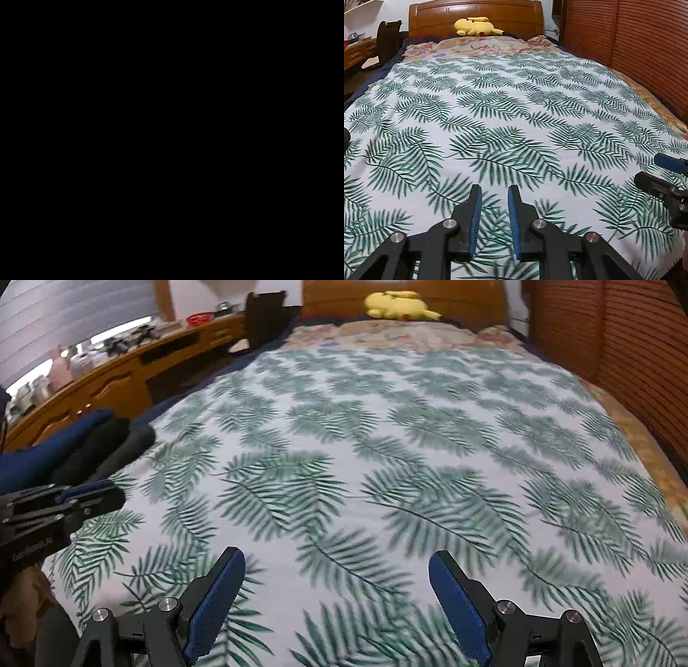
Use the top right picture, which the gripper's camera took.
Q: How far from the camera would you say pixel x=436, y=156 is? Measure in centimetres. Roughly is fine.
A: 29
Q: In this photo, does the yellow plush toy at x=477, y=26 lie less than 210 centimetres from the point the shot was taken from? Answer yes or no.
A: yes
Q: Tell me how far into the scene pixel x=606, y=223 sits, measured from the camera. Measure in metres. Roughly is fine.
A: 0.22
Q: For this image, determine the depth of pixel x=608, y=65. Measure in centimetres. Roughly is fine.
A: 103
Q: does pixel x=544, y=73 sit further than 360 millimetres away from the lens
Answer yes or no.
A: yes
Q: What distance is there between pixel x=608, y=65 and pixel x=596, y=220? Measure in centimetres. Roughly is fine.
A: 116
